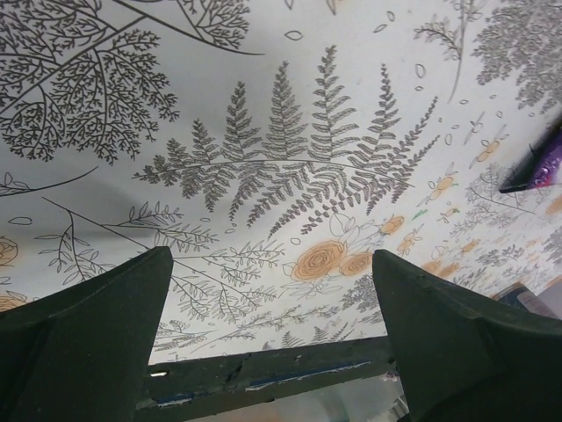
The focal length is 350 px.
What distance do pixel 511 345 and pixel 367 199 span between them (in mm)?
146

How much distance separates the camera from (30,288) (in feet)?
0.491

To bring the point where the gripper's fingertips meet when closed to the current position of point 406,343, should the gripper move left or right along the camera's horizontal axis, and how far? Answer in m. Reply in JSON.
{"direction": "right", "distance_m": 0.045}

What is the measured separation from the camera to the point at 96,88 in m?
0.106

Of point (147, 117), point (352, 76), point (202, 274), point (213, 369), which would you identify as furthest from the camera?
point (213, 369)

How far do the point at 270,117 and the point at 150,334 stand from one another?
9.5 cm

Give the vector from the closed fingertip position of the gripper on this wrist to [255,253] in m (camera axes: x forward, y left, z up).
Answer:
(0.048, 0.010, -0.004)

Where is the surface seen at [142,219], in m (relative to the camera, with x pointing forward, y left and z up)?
(0.148, 0.057, -0.002)

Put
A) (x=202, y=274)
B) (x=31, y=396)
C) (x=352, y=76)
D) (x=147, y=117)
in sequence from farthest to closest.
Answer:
(x=202, y=274), (x=352, y=76), (x=147, y=117), (x=31, y=396)

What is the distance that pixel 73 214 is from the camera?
13.3 cm

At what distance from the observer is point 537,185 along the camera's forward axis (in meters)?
0.248

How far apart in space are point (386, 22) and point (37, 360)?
0.489ft

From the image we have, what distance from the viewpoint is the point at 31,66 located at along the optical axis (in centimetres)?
9.6

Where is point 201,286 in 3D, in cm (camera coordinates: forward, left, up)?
(19.9, 4.2, -4.1)

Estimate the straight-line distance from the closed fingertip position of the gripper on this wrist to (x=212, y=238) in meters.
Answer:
0.039

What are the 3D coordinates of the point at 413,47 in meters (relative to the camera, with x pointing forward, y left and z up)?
(0.142, -0.058, 0.070)

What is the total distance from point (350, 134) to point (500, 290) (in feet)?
1.546

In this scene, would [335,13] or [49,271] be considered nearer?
[335,13]

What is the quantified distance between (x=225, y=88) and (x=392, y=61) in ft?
0.240

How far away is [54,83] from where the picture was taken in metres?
0.100

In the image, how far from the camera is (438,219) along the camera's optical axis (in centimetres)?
25.9

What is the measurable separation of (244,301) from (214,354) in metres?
0.067

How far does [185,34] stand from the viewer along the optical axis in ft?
0.347

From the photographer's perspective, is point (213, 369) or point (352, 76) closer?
point (352, 76)

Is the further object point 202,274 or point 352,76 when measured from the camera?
point 202,274

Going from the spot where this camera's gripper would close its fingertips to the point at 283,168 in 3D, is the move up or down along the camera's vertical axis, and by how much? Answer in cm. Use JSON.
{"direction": "up", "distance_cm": 3.9}

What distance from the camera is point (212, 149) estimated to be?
13.8 cm
